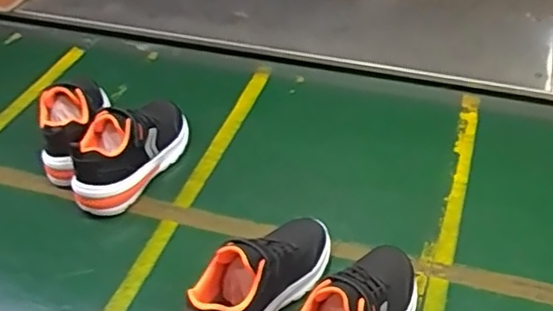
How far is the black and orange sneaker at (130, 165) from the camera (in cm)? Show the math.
Edges: (75, 202), (176, 104)
True size across the view: about 19.3 cm
Size in the image = sqrt((176 - 75)^2 + (202 - 104)^2) = 141 px
Focal length: about 590 px
Depth = focal length * true size / size in the image = 590 * 19.3 / 141 = 80.8 cm
